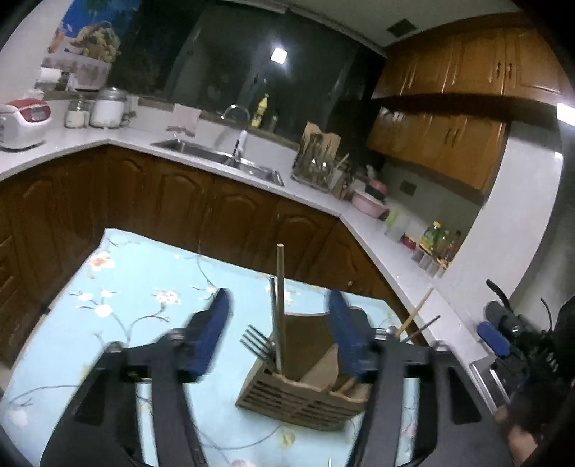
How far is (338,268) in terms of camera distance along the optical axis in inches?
42.04

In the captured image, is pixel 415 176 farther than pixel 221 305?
Yes

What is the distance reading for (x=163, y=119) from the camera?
1.355 meters

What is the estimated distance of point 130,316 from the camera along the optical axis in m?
0.276

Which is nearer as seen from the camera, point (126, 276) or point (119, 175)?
point (126, 276)

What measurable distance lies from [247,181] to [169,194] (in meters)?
0.432

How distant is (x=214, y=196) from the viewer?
1.123 metres

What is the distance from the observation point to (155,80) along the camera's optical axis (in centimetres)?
130.9

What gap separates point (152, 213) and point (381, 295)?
3.984 feet

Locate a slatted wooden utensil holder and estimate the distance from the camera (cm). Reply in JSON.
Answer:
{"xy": [302, 395], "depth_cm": 18.8}

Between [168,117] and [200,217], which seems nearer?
[200,217]

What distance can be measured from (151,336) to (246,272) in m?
0.270

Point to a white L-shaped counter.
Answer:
[377, 230]

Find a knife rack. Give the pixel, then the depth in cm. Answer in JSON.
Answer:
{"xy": [316, 162], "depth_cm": 142.8}

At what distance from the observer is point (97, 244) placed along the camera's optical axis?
1.138 m

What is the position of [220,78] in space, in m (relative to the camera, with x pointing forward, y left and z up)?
(1.399, 0.454, 1.254)

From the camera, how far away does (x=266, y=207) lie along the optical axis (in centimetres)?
118.0

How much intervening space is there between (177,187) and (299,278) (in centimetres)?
92.0

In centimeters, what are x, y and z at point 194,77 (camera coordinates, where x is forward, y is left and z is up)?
(136.8, 66.5, 128.1)

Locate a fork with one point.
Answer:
(255, 341)

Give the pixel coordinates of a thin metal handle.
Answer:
[274, 316]

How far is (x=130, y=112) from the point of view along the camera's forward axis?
1.257 metres

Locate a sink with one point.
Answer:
[219, 158]
